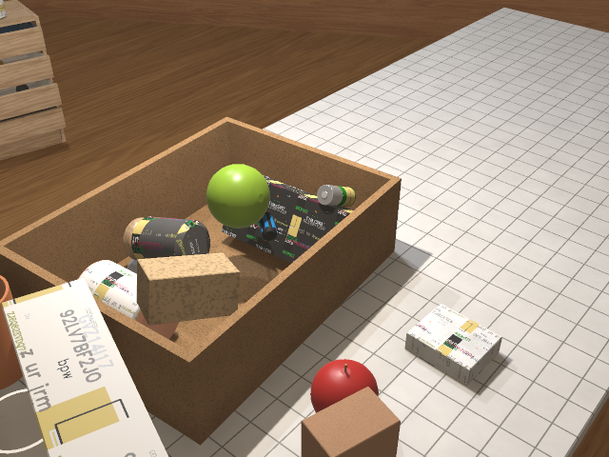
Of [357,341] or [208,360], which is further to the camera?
[357,341]

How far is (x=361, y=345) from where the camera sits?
0.828 meters

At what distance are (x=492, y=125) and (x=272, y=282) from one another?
0.725 m

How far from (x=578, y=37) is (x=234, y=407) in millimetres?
1363

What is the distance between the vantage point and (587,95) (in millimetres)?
1406

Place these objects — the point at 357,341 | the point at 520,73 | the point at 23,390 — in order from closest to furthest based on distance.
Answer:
the point at 23,390 < the point at 357,341 < the point at 520,73

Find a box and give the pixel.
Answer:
[186, 288]

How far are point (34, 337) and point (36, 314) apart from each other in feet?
0.068

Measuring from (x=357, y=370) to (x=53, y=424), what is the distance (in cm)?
38.6

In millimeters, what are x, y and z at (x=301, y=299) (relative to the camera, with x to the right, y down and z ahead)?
(-4, 80, 788)

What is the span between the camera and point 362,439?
0.603m

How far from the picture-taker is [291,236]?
918 mm

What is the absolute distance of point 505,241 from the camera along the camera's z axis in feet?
3.273

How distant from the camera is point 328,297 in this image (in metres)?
0.848

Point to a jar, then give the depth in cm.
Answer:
[165,238], 84.9 cm

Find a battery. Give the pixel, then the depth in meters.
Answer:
(336,195), 0.882 meters

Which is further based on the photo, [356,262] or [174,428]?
[356,262]

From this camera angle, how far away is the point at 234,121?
1.038 m

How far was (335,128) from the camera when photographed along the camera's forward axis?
1.281 m

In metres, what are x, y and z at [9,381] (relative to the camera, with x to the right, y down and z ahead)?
(-0.323, 0.167, 0.775)
